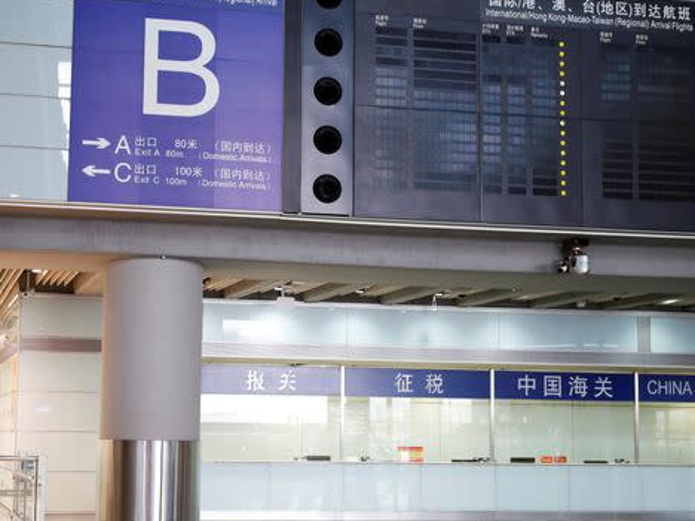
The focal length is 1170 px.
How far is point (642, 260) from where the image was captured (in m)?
14.5

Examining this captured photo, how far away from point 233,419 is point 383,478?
2.74 m

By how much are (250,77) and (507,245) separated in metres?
3.74

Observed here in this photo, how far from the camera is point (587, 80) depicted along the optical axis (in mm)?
13775

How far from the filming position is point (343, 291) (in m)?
19.3

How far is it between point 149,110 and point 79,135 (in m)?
0.81

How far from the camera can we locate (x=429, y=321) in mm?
20116

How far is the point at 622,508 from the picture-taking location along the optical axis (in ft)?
67.2

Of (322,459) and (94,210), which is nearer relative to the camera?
(94,210)

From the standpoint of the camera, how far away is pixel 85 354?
64.3ft

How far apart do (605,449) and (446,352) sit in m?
3.51

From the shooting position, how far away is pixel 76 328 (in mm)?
19679

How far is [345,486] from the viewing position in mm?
19364

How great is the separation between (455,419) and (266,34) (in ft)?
30.7

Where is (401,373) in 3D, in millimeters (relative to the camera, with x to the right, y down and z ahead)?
(931, 1943, 20137)

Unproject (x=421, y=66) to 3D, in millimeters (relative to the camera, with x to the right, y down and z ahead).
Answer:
(831, -2206, 13446)

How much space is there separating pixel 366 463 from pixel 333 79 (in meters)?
8.30

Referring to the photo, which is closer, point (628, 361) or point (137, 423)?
point (137, 423)

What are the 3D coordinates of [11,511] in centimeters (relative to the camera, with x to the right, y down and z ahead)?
(-537, 401, 1836)

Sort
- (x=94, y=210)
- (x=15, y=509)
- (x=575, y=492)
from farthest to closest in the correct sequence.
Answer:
(x=575, y=492), (x=15, y=509), (x=94, y=210)

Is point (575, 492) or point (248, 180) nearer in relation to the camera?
point (248, 180)

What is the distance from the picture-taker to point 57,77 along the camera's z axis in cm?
1269

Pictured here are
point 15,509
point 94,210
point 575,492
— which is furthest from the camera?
point 575,492
